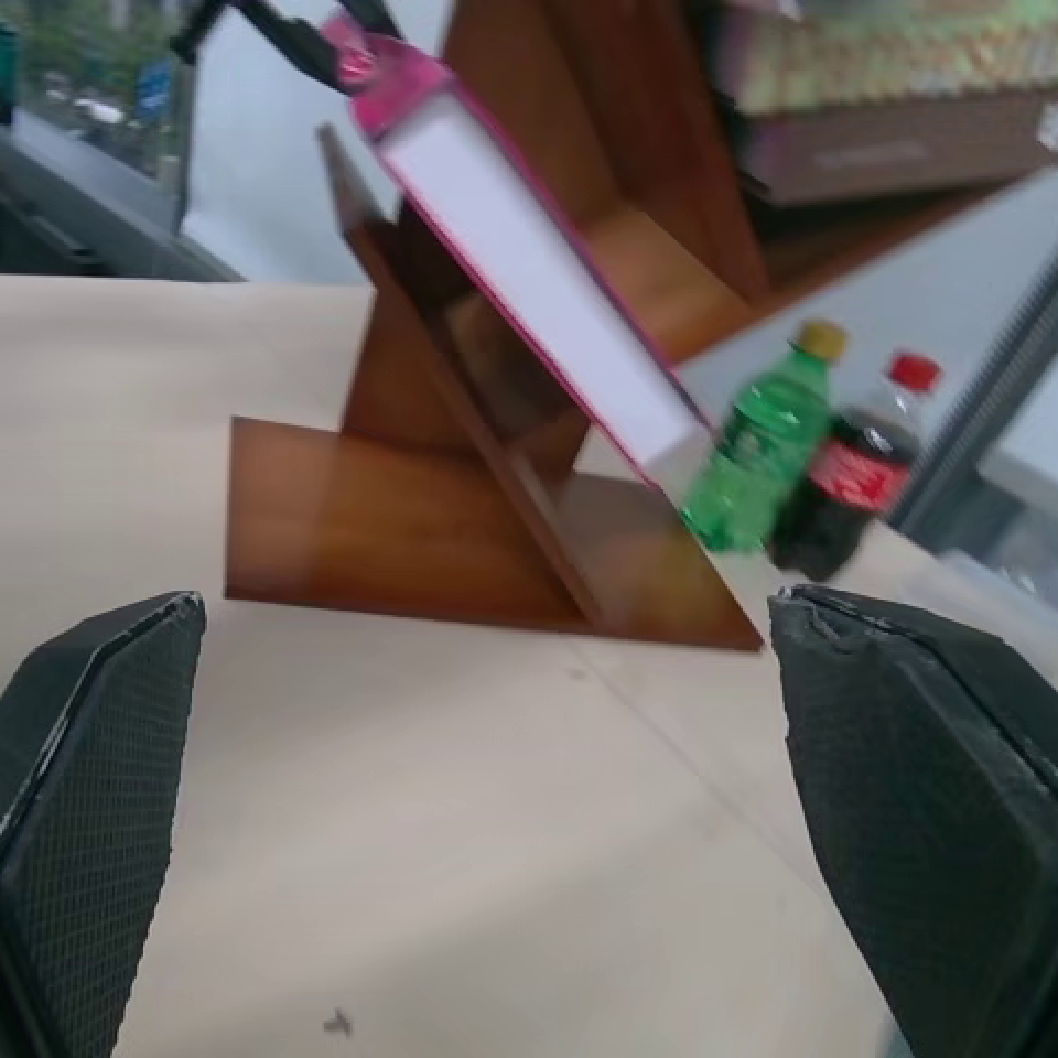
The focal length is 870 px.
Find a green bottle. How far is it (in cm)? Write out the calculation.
Position in the image: (759, 452)
Endpoints: (709, 550), (829, 324)
Apparent size = sqrt((829 - 709)^2 + (550 - 324)^2) = 256 px
Actual size: about 15.5 cm
Distance = focal length * actual size / apparent size = 870 * 15.5 / 256 = 52.7 cm
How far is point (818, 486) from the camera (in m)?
0.54
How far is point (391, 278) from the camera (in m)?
0.38
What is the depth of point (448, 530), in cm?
47.3
